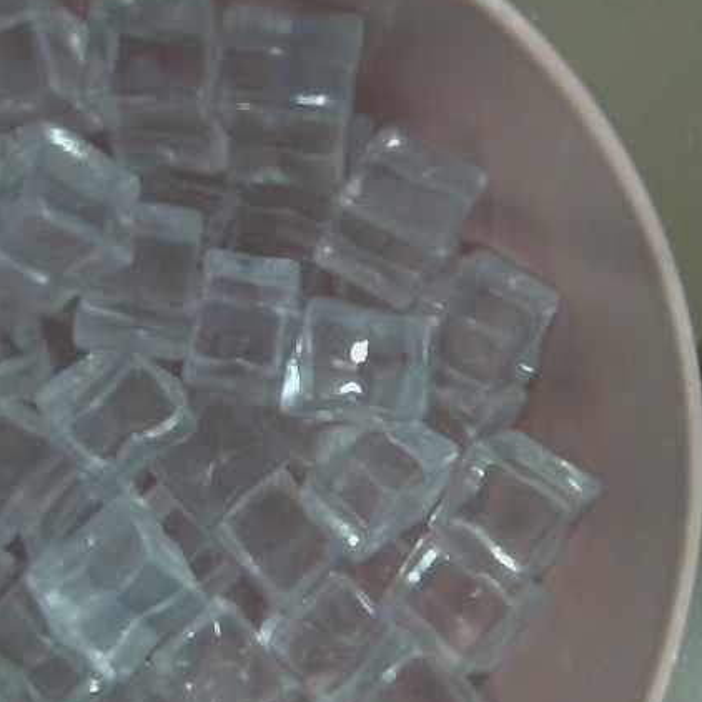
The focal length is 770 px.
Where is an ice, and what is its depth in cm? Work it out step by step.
Pixel: (153, 37)
Edge pixels: (85, 85), (216, 77)
Apparent size = √((216 − 85)² + (85 − 77)²) = 131 px
Actual size ≈ 2.1 cm
Depth = focal length × actual size / apparent size = 770 × 2.1 / 131 = 12.3 cm
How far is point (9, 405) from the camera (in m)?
0.146
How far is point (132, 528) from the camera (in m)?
0.151
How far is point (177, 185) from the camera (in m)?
0.139
